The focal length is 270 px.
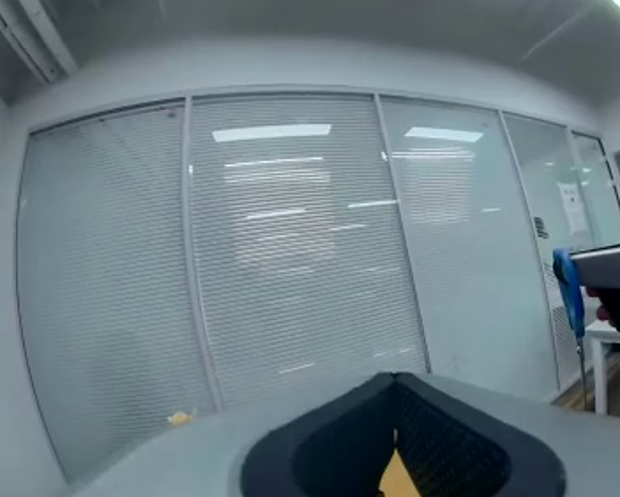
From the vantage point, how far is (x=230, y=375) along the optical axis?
3.982 feet

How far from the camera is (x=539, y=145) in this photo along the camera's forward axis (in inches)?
62.43

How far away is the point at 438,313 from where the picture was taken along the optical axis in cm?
132.0

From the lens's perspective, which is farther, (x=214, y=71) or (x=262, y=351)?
(x=214, y=71)

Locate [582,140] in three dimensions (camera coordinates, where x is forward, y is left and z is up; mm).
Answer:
(1716, -2748, 1185)

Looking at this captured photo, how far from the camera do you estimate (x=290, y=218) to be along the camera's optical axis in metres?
1.335

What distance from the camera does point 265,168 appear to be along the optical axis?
135.8 centimetres

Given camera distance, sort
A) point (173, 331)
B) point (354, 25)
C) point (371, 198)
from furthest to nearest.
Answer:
point (354, 25)
point (371, 198)
point (173, 331)

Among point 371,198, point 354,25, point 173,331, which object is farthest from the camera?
point 354,25

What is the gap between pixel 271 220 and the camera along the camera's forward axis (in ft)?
4.356

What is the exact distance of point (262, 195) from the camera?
4.395 ft

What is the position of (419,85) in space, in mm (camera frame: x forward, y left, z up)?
(1522, -680, 1119)

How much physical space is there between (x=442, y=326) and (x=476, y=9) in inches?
113.17

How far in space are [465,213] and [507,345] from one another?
0.917 metres

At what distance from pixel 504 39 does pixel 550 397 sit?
325.2cm

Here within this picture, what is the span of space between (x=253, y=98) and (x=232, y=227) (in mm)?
725

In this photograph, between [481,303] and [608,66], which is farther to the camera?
[608,66]

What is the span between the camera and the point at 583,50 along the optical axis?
1.560m

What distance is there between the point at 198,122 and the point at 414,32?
5.451ft

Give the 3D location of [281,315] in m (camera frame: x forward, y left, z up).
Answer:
(1.270, 0.138, -0.314)

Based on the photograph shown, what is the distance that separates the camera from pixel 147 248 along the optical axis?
1262mm

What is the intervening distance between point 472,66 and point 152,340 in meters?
2.780
